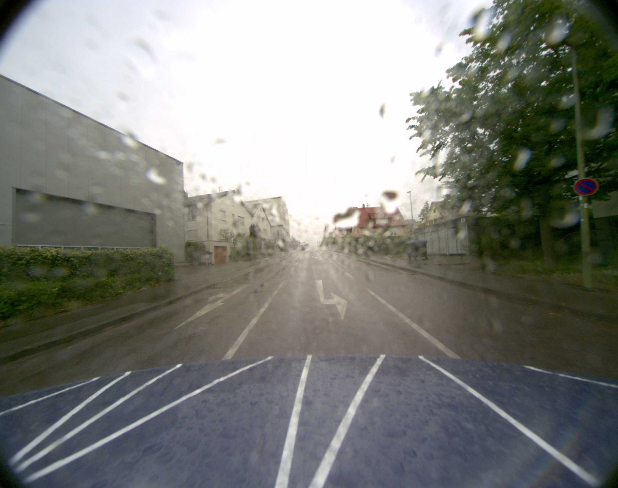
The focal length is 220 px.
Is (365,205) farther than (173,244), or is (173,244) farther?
(365,205)

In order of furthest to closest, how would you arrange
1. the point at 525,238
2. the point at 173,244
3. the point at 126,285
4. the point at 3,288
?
the point at 173,244
the point at 525,238
the point at 126,285
the point at 3,288

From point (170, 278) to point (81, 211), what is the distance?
1147cm

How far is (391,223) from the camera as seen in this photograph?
47469mm

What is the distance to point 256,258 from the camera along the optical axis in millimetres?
28056

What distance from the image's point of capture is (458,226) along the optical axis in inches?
517

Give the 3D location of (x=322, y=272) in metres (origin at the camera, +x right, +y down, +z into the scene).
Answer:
(0.73, 1.50, 12.45)

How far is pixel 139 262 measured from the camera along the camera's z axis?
8.58 metres

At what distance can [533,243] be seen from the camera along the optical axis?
1106cm

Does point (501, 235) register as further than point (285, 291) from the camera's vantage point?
Yes

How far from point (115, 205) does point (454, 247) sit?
79.4 ft

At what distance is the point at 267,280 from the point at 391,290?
613 centimetres

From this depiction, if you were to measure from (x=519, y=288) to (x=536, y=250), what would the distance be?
7.10 metres

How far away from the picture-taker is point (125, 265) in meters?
8.15

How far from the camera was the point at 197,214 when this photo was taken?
30.3 meters

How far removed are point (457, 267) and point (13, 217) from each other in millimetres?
23573

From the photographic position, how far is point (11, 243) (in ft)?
38.0

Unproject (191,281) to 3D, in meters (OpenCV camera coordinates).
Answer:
(-5.92, 1.74, 10.86)

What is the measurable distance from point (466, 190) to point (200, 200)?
32349 mm

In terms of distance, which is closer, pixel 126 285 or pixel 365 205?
pixel 126 285

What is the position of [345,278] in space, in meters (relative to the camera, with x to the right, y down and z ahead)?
(1.62, 1.50, 10.09)

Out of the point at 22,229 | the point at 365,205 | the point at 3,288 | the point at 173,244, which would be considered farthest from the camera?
the point at 365,205

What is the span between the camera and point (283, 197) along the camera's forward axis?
63742 millimetres
